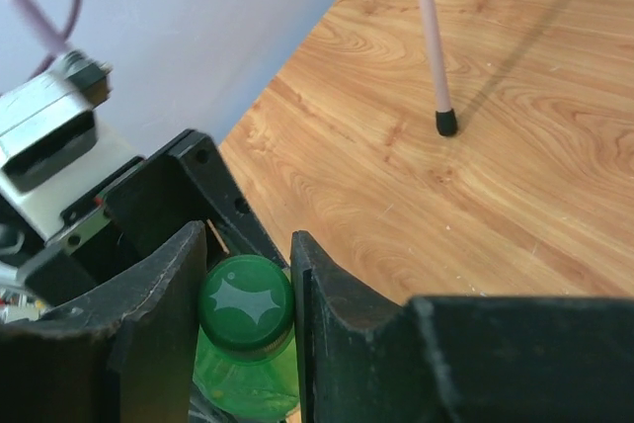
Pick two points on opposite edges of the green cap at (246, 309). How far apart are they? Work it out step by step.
Physical size: about 2.8 cm
Edge pixels: (246, 255), (246, 352)
Size in the image = 352 - 255 = 97 px
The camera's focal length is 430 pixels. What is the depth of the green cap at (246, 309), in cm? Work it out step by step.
Distance from the camera = focal length * physical size / size in the image = 430 * 2.8 / 97 = 12.4 cm
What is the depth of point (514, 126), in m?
0.38
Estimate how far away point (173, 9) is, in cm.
66.5
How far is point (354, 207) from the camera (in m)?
0.47
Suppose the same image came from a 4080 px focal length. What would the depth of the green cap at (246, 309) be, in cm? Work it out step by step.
Distance from the camera = focal length * physical size / size in the image = 4080 * 2.8 / 97 = 117.8 cm
